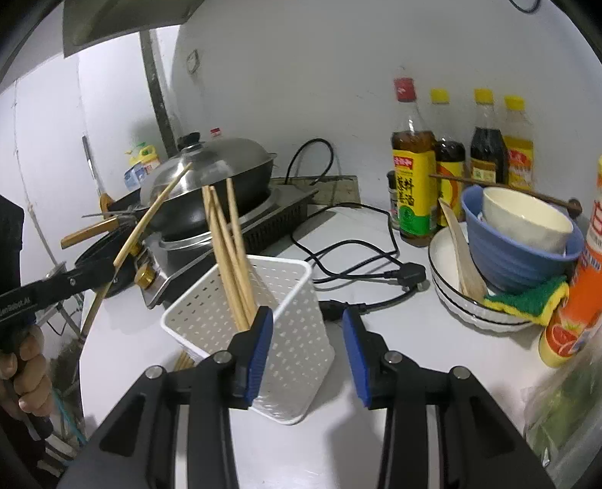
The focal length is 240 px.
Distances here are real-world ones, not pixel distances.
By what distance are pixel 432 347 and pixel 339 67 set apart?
1.695 feet

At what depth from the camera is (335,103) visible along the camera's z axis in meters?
0.443

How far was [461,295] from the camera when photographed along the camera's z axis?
0.584 ft

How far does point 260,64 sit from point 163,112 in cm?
66.2

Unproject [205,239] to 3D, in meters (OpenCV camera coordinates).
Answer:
(-0.162, -0.009, 0.372)

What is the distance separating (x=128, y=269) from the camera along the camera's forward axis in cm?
49.4

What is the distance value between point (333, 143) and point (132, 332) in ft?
1.912

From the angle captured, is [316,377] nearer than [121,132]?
Yes

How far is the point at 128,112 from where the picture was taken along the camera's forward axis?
2.738 feet

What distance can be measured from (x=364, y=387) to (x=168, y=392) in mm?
70

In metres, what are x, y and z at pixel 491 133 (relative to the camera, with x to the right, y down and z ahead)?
(0.272, -0.163, 0.224)

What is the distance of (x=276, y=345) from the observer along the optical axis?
13.7 centimetres

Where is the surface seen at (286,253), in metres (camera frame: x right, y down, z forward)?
(-0.028, 0.016, 0.438)

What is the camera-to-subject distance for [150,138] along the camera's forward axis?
951 mm

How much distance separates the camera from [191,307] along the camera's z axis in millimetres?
184

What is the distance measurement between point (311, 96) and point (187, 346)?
0.544m

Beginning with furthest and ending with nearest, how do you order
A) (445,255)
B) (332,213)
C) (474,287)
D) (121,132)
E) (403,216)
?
(121,132) → (332,213) → (403,216) → (445,255) → (474,287)

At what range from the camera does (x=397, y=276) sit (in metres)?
0.267

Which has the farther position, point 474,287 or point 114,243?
point 114,243

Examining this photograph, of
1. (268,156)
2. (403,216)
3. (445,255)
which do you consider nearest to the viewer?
(445,255)

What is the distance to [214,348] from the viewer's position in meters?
0.204

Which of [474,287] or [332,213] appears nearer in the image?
[474,287]

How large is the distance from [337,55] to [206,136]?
26.51 inches
